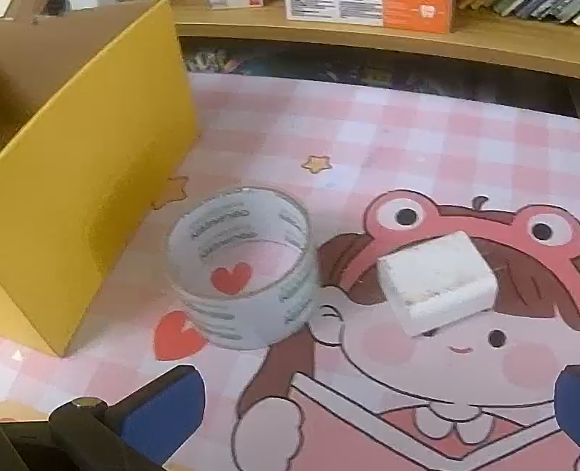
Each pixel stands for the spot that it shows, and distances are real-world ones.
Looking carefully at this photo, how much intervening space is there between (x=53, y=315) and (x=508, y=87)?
48.1 cm

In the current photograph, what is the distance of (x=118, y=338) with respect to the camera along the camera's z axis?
30.3 centimetres

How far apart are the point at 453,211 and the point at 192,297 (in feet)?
0.569

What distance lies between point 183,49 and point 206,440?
44.5cm

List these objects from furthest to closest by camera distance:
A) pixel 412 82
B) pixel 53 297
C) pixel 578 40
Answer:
pixel 412 82, pixel 578 40, pixel 53 297

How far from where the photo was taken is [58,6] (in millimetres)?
557

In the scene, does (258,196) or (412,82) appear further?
(412,82)

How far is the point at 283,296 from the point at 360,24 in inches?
11.02

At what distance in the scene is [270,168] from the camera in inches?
15.24

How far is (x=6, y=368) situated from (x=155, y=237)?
0.132 meters

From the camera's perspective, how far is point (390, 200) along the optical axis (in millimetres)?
349

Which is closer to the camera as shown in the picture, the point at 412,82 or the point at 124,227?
the point at 124,227

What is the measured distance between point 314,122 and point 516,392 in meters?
0.257

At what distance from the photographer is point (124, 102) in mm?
324

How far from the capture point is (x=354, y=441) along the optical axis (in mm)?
244

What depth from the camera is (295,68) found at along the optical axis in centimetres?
55.5

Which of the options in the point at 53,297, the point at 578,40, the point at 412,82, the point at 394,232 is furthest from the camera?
the point at 412,82

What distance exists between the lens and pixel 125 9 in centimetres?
35.6

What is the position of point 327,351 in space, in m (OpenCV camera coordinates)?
(0.019, 0.061, 0.280)

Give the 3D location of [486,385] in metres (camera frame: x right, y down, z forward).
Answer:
(0.096, 0.075, 0.252)

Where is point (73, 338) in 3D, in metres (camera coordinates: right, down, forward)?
(-0.133, 0.061, 0.308)

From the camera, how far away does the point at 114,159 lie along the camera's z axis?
327mm

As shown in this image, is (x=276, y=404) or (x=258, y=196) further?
(x=258, y=196)
